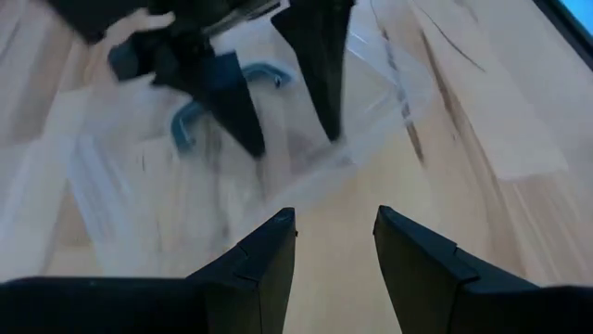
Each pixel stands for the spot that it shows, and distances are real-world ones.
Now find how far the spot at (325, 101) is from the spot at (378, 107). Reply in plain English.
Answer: The Euclidean distance from the spot at (378, 107) to the spot at (325, 101) measures 89 mm.
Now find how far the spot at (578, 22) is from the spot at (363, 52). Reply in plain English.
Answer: The Euclidean distance from the spot at (363, 52) to the spot at (578, 22) measures 178 mm.
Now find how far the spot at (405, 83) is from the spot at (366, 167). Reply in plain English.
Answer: The Euclidean distance from the spot at (366, 167) to the spot at (405, 83) measures 85 mm.
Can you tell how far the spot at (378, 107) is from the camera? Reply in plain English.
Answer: The spot at (378, 107) has a depth from the camera of 235 mm.
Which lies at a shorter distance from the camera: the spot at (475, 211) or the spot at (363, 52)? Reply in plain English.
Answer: Of the two, the spot at (475, 211) and the spot at (363, 52), the one nearest the camera is the spot at (475, 211).
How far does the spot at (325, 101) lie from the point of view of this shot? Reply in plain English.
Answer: By my estimate, the spot at (325, 101) is 161 mm from the camera.
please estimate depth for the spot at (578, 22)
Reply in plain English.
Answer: The estimated depth of the spot at (578, 22) from the camera is 248 mm.
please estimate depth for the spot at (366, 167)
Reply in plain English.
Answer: The distance from the camera to the spot at (366, 167) is 212 mm.
